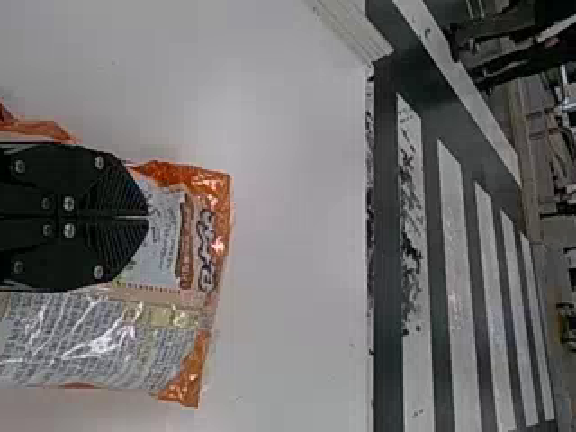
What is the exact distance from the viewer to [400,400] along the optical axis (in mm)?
2077

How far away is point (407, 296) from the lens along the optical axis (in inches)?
92.34

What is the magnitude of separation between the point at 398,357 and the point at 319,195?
1914mm

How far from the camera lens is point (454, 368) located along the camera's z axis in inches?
106.74

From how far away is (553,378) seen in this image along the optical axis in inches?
198.55

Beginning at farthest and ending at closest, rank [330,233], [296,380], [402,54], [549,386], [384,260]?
[549,386] → [402,54] → [384,260] → [330,233] → [296,380]

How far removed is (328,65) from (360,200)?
19.3 cm

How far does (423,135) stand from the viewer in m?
3.013

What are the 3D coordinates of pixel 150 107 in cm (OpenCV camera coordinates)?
(-11.2, -8.8, 31.1)

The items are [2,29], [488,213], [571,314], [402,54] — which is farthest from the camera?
[571,314]

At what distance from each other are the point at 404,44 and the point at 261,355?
317.9cm

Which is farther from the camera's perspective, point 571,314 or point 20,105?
point 571,314

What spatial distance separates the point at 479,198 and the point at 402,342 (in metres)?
2.327

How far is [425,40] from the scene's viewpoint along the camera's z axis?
348.6cm

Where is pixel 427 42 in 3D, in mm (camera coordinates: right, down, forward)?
(1230, -1541, 3503)

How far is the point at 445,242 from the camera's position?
9.792ft

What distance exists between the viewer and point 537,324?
4.955 metres

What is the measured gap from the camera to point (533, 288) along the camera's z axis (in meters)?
5.208

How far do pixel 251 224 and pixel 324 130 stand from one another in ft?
0.646

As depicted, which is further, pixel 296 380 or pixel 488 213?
pixel 488 213

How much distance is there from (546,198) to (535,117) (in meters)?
1.444

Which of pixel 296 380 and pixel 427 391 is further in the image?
pixel 427 391

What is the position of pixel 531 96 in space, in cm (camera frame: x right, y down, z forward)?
(417.7, -205.9, 686.6)
